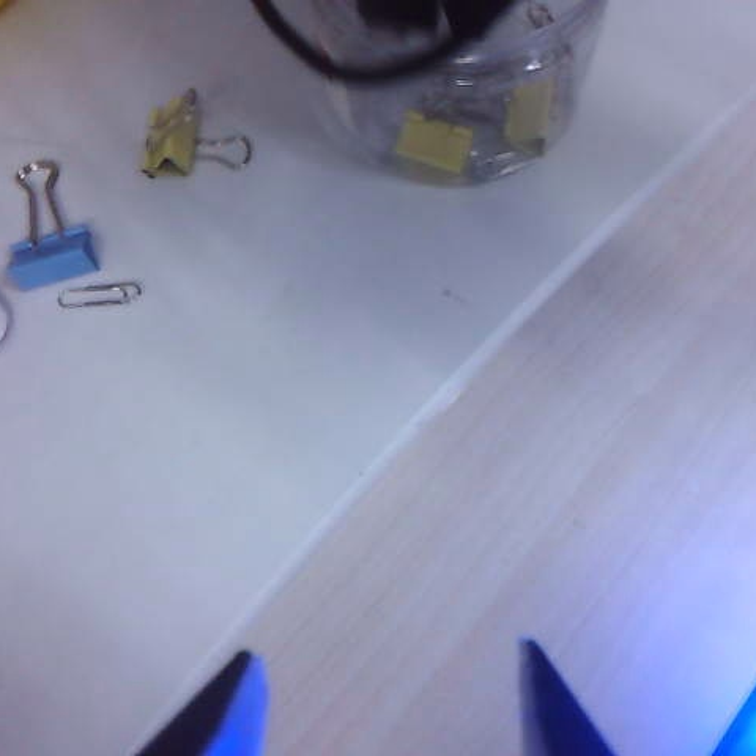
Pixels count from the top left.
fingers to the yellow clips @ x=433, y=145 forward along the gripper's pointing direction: 209mm
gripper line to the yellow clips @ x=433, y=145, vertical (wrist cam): 27mm up
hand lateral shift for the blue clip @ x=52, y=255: 130mm to the left
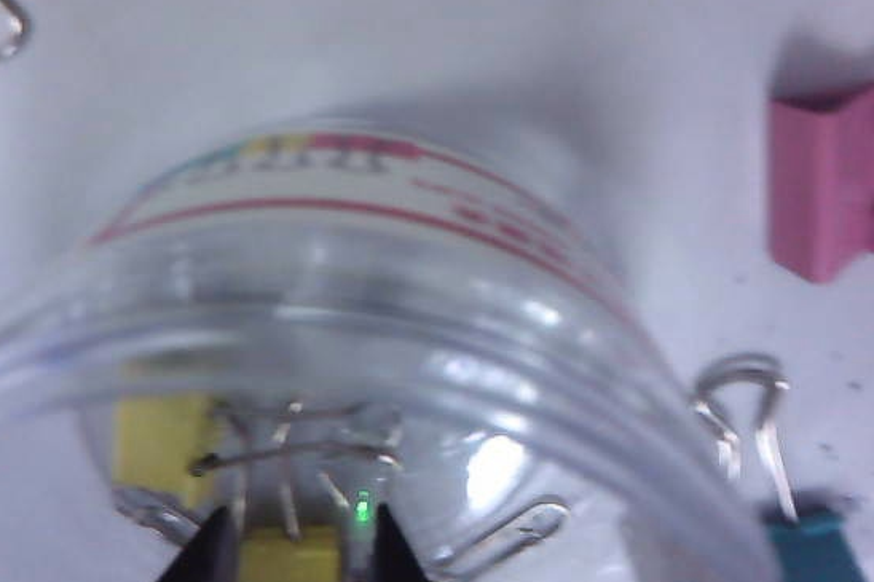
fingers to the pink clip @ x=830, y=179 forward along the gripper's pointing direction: 28mm
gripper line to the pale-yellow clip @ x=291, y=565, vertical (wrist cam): 39mm down
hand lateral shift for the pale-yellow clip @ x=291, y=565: 7mm to the left
